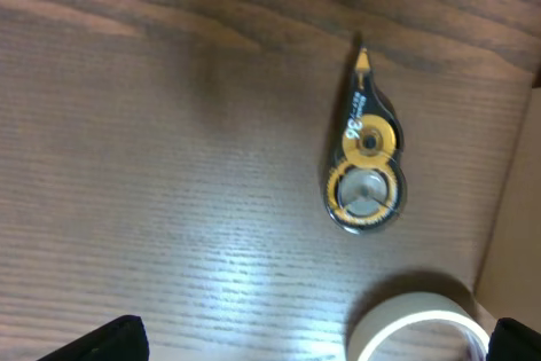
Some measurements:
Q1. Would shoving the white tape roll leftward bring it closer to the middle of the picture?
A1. Yes

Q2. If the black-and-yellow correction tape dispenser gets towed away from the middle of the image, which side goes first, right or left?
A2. Right

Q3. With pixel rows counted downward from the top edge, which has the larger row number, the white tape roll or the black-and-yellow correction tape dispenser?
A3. The white tape roll

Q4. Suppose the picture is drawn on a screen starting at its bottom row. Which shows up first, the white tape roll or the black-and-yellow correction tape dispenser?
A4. The white tape roll

